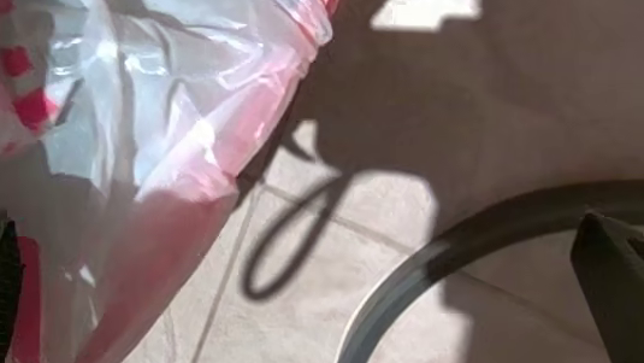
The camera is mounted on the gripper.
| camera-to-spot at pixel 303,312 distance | 37 cm |
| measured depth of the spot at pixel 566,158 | 32 cm |
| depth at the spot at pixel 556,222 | 32 cm |
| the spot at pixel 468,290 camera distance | 35 cm |
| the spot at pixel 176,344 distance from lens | 39 cm |
